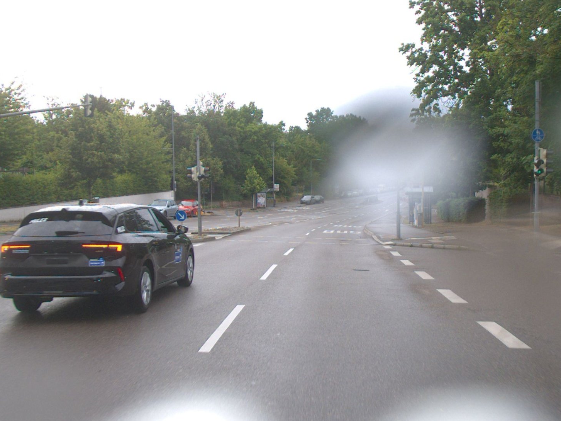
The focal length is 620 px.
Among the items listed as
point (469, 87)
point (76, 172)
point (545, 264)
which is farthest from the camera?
point (76, 172)

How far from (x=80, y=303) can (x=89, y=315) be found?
428 mm

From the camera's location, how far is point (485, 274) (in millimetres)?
13429

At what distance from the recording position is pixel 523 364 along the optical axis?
19.9ft

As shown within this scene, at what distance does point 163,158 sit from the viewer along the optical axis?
66399mm

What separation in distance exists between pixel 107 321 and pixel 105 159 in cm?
3614

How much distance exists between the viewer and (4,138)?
41.9 meters

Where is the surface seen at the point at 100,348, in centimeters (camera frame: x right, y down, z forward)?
(-192, 142, 685)

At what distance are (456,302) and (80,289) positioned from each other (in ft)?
18.5

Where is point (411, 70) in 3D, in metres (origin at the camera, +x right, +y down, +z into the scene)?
(8.01, -8.13, 37.54)

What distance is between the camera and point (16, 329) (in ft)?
22.9

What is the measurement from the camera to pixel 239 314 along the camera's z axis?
878 cm

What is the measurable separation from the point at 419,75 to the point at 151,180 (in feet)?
123

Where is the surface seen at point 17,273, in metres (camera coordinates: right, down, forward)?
(-2.78, 0.64, 6.82)

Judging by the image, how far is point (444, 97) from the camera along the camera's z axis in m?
37.9

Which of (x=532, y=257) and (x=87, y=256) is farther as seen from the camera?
(x=532, y=257)

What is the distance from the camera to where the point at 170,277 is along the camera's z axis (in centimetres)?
1007

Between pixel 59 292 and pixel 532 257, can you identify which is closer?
pixel 59 292

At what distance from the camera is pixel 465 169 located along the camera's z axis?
42605mm

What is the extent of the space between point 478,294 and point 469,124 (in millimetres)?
27251

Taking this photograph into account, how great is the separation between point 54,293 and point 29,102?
137 ft

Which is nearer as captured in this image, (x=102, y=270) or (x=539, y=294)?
(x=102, y=270)

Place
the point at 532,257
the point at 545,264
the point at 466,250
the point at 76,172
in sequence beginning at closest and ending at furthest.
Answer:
the point at 545,264 → the point at 532,257 → the point at 466,250 → the point at 76,172
